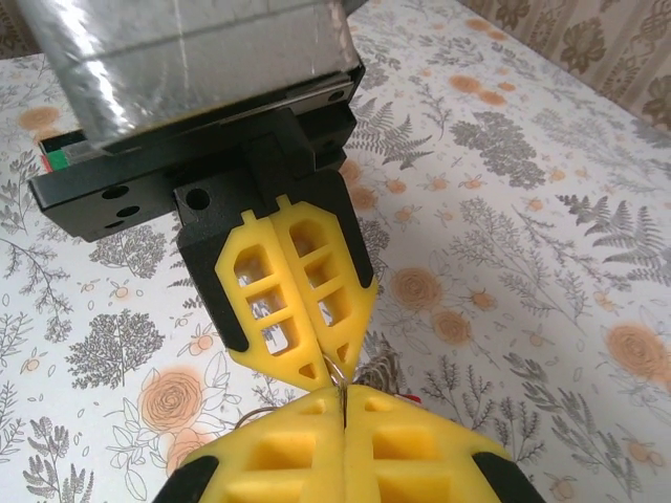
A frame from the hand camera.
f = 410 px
What is the distance between the camera and the point at (510, 137)? 46.1 cm
Which is the more faraway one, the point at (347, 217) or the point at (129, 417)? The point at (129, 417)
What distance is the point at (337, 135) from the camera at? 15.3 cm
Give the depth of the point at (516, 362) relative to the camera. 29.8 cm
Could you check if the point at (364, 27) is closer to the camera than 25 cm? No
In this picture, how far from the camera is the point at (542, 480)? 25.1 cm
